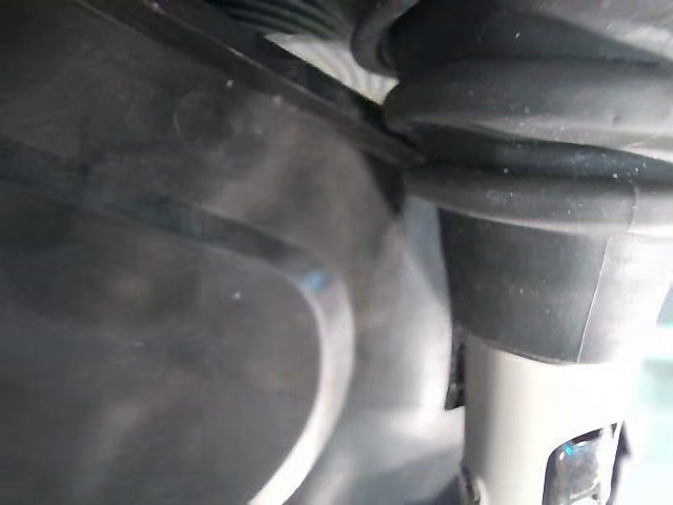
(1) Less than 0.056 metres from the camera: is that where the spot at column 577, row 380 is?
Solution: No.
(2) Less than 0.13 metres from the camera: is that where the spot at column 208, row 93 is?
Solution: Yes.
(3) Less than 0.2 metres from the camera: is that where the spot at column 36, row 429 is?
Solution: Yes.
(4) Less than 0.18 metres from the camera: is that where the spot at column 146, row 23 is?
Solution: Yes.
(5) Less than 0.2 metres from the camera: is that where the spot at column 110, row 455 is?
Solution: Yes.
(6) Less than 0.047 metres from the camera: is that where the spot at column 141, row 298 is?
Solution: No.
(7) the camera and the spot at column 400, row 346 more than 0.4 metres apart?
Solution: No.
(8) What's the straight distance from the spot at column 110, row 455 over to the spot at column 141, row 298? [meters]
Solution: About 0.060 metres.
